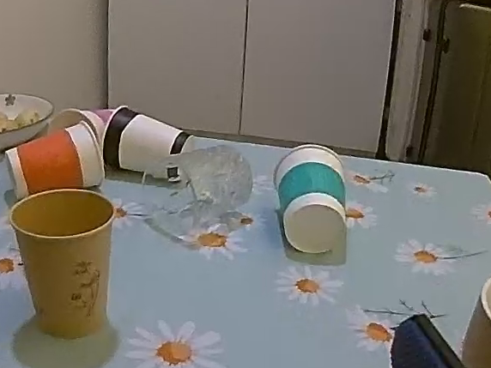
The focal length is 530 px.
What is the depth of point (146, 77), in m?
1.905
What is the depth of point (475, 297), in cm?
39.0
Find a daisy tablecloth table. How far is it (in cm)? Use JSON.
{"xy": [269, 347], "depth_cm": 34.5}
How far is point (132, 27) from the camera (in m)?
1.846
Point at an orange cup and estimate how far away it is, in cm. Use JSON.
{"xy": [54, 159], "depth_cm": 52.5}
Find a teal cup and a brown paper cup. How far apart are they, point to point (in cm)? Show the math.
Teal cup: at (308, 196), depth ≈ 44.7 cm
Brown paper cup: at (65, 262), depth ≈ 31.6 cm
Offset across the image ≈ 18.6 cm
Depth offset = 44.7 - 31.6 = 13.1 cm
Straight-line distance = √(offset across the image² + depth offset²) = √(18.6² + 13.1²) = 22.8 cm
